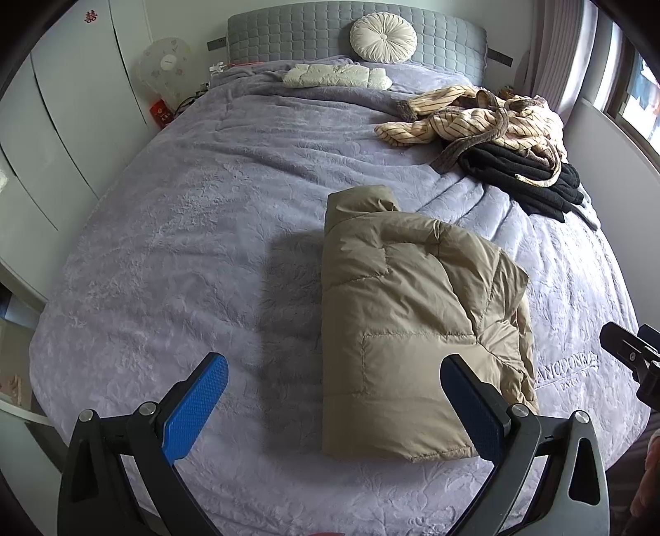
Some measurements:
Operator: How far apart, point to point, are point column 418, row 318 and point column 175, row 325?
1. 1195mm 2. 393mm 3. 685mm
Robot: 2.
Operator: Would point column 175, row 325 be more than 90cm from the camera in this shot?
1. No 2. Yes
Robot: 1.
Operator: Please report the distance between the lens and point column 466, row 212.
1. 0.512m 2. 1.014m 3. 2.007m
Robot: 1.
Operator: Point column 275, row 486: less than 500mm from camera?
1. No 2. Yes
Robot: 2.
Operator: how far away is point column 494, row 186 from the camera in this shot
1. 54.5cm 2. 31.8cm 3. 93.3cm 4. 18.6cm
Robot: 1.
